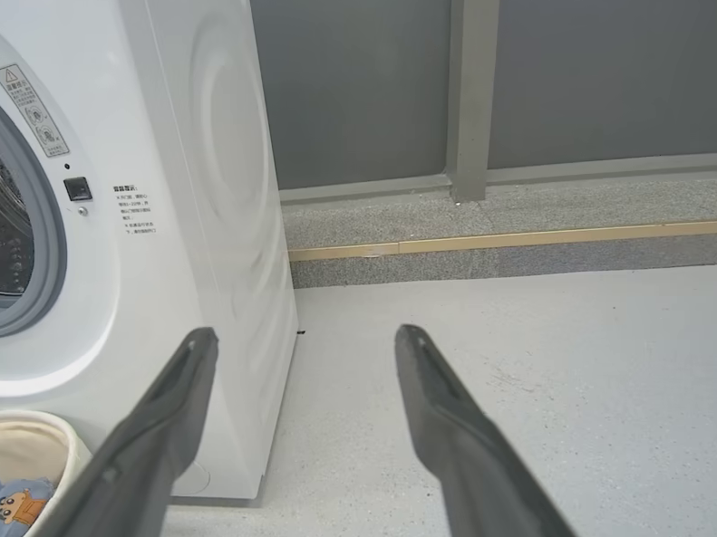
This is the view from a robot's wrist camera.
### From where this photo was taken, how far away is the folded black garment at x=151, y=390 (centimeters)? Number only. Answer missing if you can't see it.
missing

### Find a yellow floor strip and give the pixel. Answer missing if you can't see it.
x=581, y=235

### Estimate the distance that separates the white washing machine at x=182, y=222 and the surface at x=155, y=80. (in centimeters) Number only. Answer missing if you can't see it.
12.7

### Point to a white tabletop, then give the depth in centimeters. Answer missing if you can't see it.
missing

